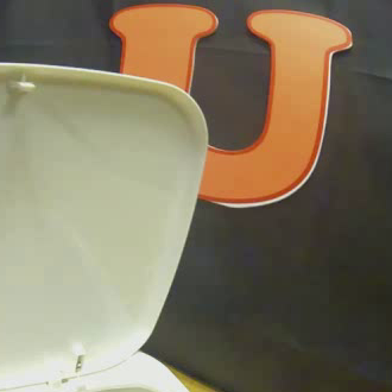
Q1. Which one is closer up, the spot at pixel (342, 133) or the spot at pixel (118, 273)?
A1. Between the spot at pixel (342, 133) and the spot at pixel (118, 273), the lens is nearest to the spot at pixel (118, 273).

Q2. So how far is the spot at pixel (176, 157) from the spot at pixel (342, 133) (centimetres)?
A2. The spot at pixel (176, 157) and the spot at pixel (342, 133) are 28.4 cm apart.

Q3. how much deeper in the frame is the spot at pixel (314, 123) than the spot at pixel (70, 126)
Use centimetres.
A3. The extra depth of the spot at pixel (314, 123) over the spot at pixel (70, 126) is 25.7 cm.

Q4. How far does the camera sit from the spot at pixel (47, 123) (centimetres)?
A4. The z-distance from the camera to the spot at pixel (47, 123) is 15.8 cm.

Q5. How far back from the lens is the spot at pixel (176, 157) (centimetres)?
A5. The depth of the spot at pixel (176, 157) is 20.6 cm.

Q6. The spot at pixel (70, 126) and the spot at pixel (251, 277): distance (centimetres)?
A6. The distance from the spot at pixel (70, 126) to the spot at pixel (251, 277) is 35.1 cm.

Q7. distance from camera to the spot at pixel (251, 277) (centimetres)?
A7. Looking through the camera, the spot at pixel (251, 277) is about 45.8 cm away.

